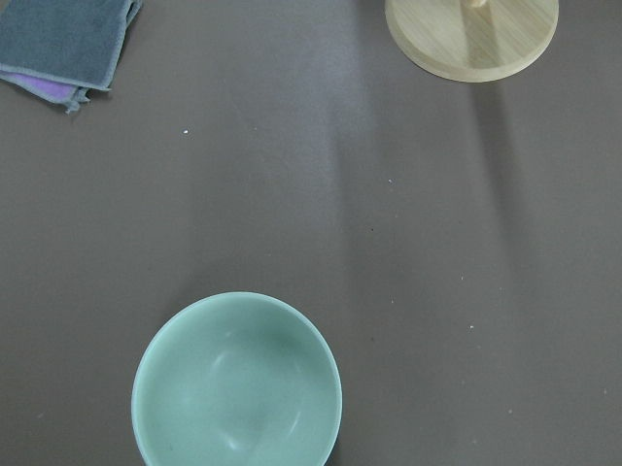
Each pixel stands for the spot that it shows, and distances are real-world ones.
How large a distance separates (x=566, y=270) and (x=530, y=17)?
219mm

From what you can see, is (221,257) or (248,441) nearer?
(248,441)

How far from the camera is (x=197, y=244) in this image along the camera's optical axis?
0.370 metres

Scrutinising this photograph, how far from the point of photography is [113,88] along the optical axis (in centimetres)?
41.0

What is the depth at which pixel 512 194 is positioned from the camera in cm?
36.3

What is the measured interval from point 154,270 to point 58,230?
0.302ft

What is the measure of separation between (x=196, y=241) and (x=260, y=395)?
0.436ft

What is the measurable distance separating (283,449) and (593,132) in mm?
349

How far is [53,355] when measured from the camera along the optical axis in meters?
0.355

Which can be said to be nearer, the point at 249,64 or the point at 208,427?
the point at 208,427

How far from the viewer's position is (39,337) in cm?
35.9

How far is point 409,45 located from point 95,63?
28.3 cm

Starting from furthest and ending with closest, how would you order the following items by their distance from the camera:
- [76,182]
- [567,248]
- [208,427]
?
[76,182]
[567,248]
[208,427]

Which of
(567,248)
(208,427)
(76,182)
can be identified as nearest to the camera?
(208,427)

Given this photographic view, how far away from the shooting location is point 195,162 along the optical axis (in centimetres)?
38.7

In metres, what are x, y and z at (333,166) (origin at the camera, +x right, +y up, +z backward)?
(0.018, 0.055, -0.379)

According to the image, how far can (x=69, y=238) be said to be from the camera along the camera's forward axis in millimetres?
378

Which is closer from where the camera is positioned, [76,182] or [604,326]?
[604,326]

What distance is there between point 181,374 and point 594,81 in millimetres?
411

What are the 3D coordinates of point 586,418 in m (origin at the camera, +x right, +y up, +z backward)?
(0.196, -0.134, -0.320)

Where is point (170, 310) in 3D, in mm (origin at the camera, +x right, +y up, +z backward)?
(-113, -63, -358)

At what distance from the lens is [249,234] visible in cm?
36.9

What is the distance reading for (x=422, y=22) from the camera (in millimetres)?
393
